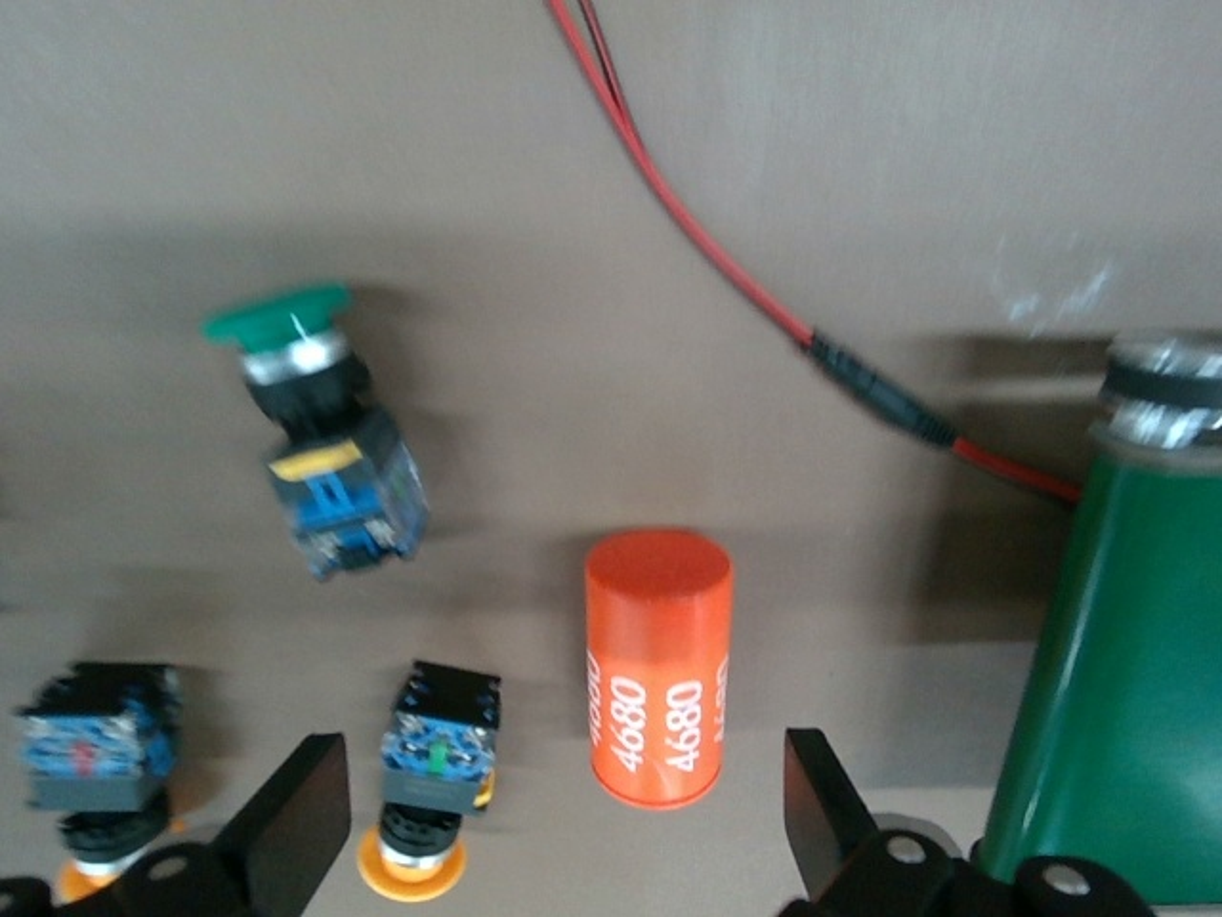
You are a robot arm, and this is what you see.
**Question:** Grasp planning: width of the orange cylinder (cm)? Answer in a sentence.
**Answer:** The orange cylinder is roughly 4.4 centimeters across.

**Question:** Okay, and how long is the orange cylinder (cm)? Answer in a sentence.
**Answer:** The length of the orange cylinder is about 9.1 centimeters.

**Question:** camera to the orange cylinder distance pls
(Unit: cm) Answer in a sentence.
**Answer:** The distance from the camera to the orange cylinder comes out to 22.0 centimeters.

